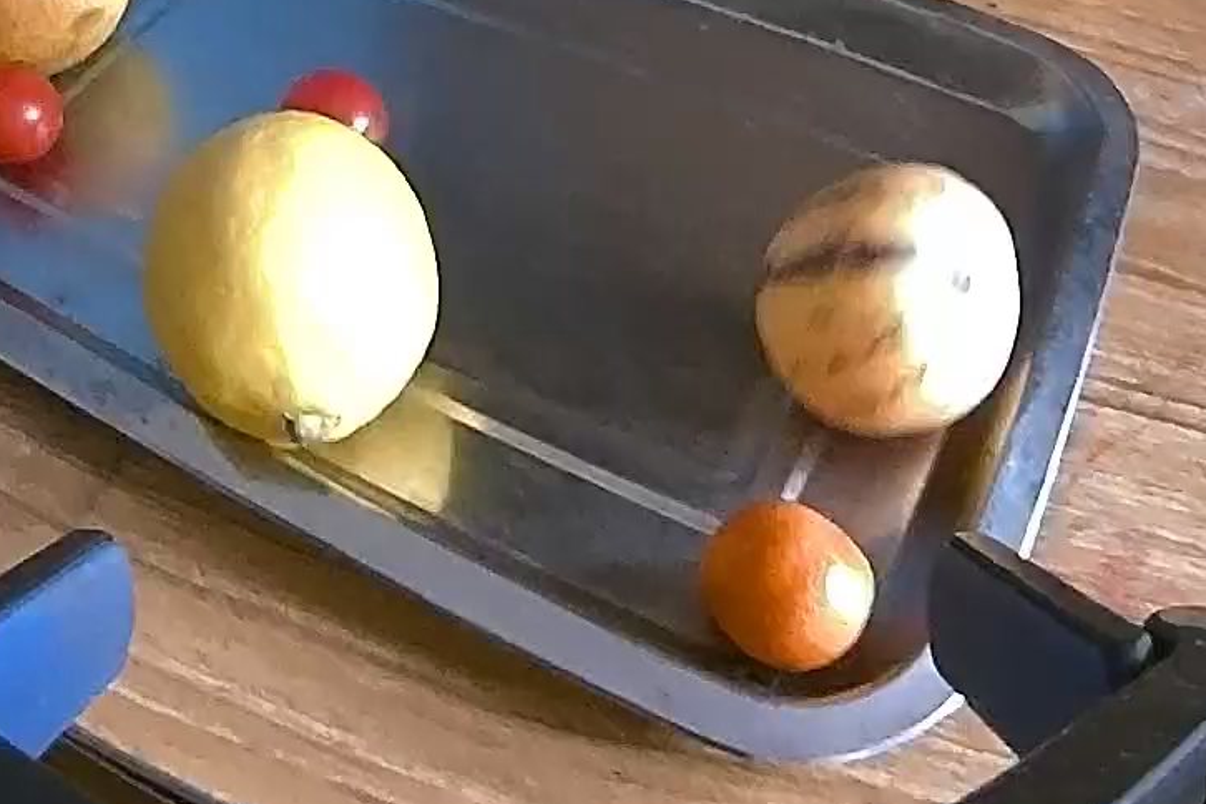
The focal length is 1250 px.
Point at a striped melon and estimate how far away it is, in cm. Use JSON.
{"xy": [887, 299], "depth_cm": 21.2}
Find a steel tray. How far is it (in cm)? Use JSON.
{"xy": [1062, 100], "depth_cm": 29.0}
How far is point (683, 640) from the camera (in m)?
0.209
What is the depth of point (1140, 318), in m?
0.256
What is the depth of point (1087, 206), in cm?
26.2
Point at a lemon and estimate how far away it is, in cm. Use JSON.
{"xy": [293, 278], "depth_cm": 20.7}
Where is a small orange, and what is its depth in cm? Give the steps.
Position in the image: (783, 585)
Endpoints: (746, 659), (827, 516)
Apparent size = √((827 − 746)² + (659 − 516)²) = 164 px
True size ≈ 2.7 cm
Depth = focal length × true size ÷ apparent size = 1250 × 2.7 ÷ 164 = 20.6 cm
